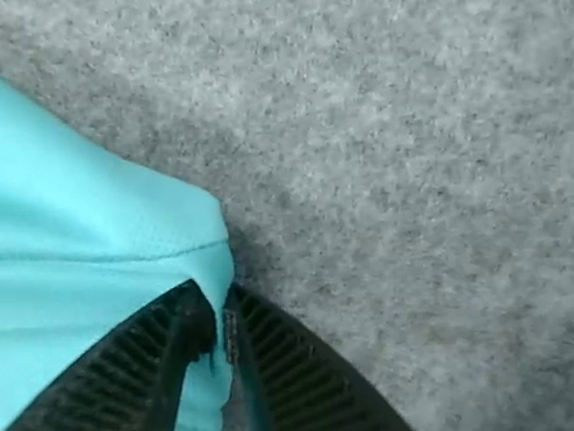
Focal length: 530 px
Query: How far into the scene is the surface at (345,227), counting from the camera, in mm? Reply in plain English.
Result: By my estimate, the surface at (345,227) is 137 mm from the camera.
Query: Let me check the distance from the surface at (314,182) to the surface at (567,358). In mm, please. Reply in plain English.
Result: The surface at (567,358) lies at a distance from the surface at (314,182) of about 81 mm.
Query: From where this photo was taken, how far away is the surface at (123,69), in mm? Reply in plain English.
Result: The distance from the camera to the surface at (123,69) is 130 mm.
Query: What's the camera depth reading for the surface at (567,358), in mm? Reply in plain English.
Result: The camera is separated from the surface at (567,358) by 143 mm.
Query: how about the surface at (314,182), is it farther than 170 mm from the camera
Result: Nope.
